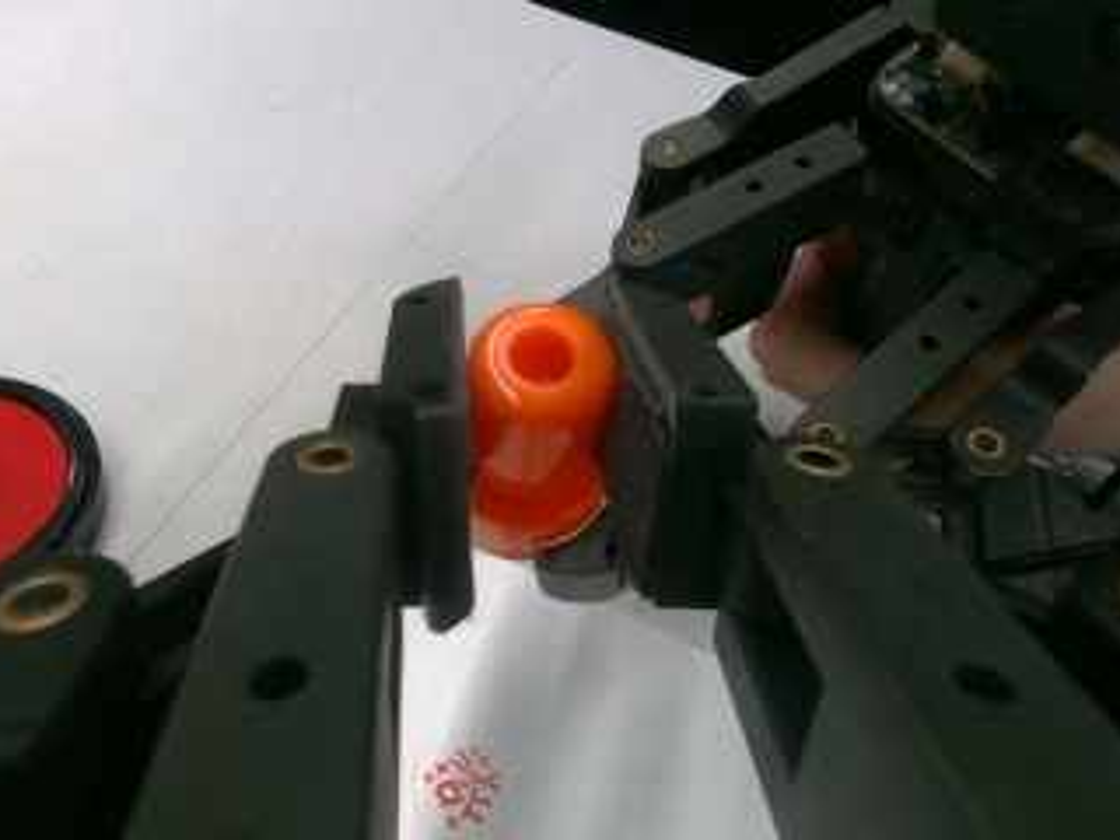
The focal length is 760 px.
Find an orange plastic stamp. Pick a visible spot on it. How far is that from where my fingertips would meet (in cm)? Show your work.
Where the fingertips would meet: pixel (513, 387), depth ≈ 10.8 cm
Orange plastic stamp: pixel (537, 428), depth ≈ 9.7 cm
Forward = object depth − fingertip depth = 9.7 − 10.8 = -1.1 cm
Right of the fingertips ≈ 0.3 cm
Down from the fingertips ≈ 0.6 cm
Straight-line distance = √(forward² + right² + down²) = √((-1.1)² + 0.3² + 0.6²) = 1.3 cm
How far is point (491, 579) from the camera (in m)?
0.196
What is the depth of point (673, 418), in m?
0.081
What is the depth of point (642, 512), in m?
0.089
